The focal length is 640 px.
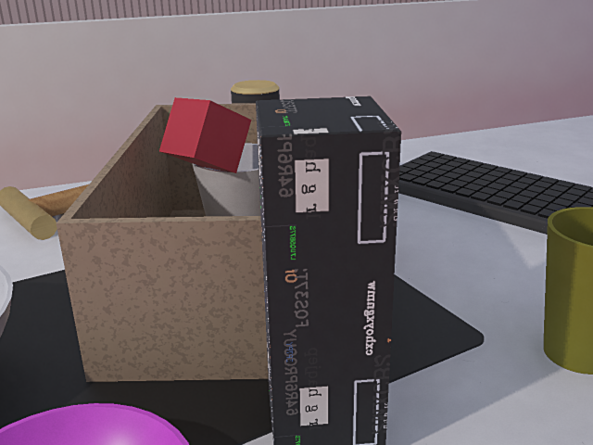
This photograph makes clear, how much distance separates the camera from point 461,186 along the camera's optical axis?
725 millimetres

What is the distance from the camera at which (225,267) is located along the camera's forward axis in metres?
0.404

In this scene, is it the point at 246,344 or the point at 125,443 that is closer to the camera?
the point at 125,443

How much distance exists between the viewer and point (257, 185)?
0.581 metres

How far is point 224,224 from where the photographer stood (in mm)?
392

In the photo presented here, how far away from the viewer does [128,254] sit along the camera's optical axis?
0.400 m

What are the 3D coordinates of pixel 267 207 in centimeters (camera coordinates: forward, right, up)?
(30.2, -1.4, 0.7)

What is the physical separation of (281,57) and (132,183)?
513 millimetres

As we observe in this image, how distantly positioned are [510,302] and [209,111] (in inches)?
11.64

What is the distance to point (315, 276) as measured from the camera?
0.320m

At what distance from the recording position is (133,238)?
396mm

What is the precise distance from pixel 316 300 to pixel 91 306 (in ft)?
0.560

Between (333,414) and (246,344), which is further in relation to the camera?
(246,344)

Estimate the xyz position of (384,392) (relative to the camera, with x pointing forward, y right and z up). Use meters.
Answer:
(0.354, 0.049, -0.095)

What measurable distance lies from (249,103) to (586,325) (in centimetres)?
39.4

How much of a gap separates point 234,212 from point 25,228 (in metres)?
0.234

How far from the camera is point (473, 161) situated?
80.2 cm

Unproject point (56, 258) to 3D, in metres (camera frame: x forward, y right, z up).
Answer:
(0.618, -0.232, -0.034)

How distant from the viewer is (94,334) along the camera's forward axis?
16.73 inches

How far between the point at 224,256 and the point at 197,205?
0.313 meters
